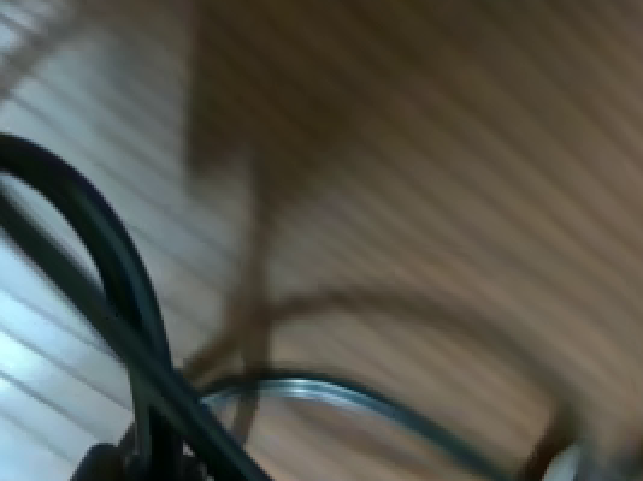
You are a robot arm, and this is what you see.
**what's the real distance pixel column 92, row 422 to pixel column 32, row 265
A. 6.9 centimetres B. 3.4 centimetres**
B. 3.4 centimetres

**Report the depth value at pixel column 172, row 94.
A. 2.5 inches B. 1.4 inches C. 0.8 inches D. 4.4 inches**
D. 4.4 inches

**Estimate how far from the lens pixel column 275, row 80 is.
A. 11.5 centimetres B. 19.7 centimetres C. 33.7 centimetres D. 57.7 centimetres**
A. 11.5 centimetres

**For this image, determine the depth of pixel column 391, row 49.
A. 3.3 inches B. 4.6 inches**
B. 4.6 inches

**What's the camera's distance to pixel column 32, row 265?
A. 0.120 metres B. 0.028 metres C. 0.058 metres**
A. 0.120 metres

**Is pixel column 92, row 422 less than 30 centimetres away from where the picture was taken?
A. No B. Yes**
B. Yes

